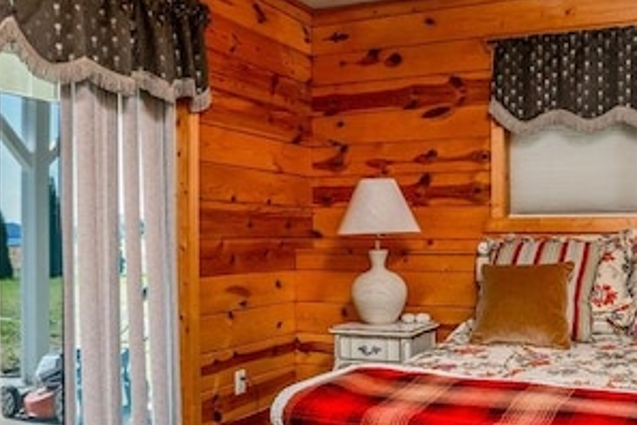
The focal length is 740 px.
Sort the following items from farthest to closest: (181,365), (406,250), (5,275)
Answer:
(406,250)
(181,365)
(5,275)

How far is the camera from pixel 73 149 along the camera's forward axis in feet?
9.05

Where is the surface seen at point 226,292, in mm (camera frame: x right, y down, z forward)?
(-416, 376, 3489)

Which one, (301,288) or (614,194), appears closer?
(614,194)

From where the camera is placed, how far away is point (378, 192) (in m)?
3.52

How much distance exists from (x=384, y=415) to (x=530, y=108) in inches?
89.5

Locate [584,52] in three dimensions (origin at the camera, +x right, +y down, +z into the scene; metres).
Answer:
(1.24, -0.74, 3.39)

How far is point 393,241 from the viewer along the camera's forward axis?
392 centimetres

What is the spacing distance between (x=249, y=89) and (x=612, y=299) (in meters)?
1.93

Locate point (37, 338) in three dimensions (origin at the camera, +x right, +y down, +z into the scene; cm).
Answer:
(-114, 52, 319)

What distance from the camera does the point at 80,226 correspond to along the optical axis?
2770mm

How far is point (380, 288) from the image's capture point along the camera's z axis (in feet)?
11.6

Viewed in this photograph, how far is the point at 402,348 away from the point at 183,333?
0.97m

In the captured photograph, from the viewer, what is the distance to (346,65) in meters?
4.09

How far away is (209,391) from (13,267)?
973 millimetres

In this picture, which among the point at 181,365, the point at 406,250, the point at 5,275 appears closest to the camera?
the point at 5,275

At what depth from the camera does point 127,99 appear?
3.00 metres

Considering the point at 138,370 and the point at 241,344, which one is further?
the point at 241,344

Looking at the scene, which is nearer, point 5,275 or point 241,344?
point 5,275

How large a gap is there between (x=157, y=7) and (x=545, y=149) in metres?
1.87

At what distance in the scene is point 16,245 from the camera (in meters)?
2.93

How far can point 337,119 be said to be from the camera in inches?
162

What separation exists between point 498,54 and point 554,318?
145 cm
